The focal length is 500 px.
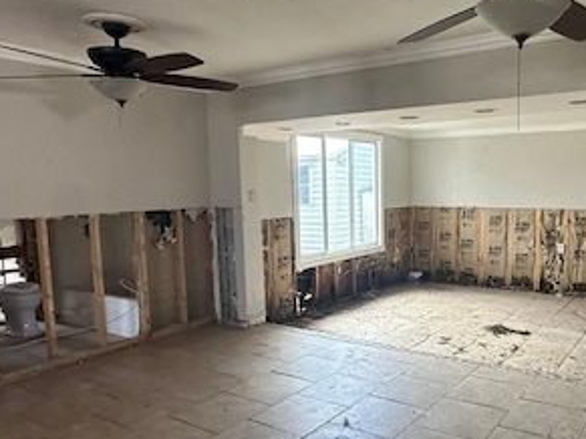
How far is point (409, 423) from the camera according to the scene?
123 inches

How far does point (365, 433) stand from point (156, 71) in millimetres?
2653

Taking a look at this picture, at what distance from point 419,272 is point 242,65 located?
4.84 metres

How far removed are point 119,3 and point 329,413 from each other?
9.35 feet

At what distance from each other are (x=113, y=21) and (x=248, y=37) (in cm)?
87

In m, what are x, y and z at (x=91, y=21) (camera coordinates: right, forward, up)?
(-1.18, 3.46, 1.21)

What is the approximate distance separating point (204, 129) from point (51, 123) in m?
1.53

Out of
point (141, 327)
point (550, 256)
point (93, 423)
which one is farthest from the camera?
point (550, 256)

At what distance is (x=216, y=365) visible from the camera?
14.7ft

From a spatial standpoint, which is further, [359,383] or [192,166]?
[192,166]

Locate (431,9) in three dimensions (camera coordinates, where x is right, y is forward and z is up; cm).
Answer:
(89, 306, 129)

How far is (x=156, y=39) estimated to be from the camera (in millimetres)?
3927

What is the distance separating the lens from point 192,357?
15.6ft

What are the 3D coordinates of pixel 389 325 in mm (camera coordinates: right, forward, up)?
(1153, 5595, -1221)

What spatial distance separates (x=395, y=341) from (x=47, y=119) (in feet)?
12.1

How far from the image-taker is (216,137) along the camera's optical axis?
18.8 feet

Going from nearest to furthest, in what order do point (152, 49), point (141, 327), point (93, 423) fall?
point (93, 423)
point (152, 49)
point (141, 327)

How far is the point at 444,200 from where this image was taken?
798 centimetres

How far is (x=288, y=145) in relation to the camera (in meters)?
6.19

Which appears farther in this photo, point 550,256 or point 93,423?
point 550,256

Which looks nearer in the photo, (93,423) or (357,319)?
(93,423)

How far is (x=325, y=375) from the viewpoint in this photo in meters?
4.09

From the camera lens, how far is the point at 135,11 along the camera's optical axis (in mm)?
3333
